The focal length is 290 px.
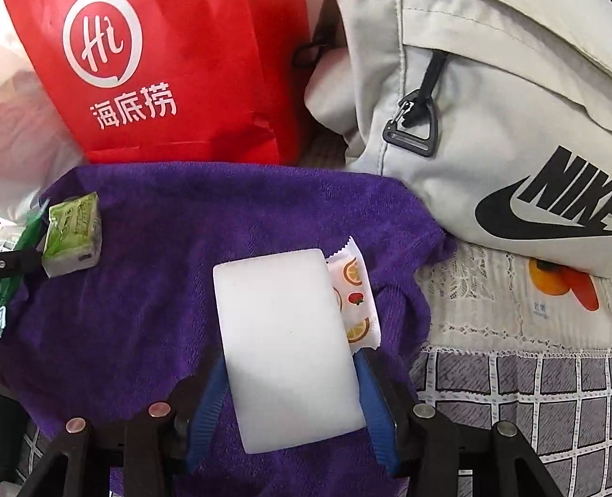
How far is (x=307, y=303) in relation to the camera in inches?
4.55

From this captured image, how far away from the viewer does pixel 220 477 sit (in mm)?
103

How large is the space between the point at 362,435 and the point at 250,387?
0.049 m

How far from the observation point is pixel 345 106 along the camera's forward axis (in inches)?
6.95

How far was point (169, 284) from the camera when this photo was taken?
7.01 inches

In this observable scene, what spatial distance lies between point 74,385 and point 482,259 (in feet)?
0.977

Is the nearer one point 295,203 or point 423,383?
point 423,383

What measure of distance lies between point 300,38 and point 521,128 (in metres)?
0.168

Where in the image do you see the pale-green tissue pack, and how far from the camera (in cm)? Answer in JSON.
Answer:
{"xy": [73, 233], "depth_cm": 18.4}

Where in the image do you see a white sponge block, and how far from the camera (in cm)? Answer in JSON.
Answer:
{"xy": [285, 345], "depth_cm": 10.7}

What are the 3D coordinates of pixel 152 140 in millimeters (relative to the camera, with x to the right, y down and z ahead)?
(-122, -91, 204)

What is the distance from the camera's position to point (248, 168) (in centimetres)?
19.7

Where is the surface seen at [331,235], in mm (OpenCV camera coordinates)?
(15, -8, 179)

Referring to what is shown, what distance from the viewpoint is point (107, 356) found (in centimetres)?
14.9

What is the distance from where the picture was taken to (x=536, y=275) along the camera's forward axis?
0.558 ft

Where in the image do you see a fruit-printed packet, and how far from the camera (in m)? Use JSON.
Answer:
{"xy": [357, 302], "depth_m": 0.137}

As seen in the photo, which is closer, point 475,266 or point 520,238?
point 520,238

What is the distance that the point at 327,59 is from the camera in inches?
7.12

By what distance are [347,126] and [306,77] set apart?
6.5cm

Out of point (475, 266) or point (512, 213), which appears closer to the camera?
point (512, 213)
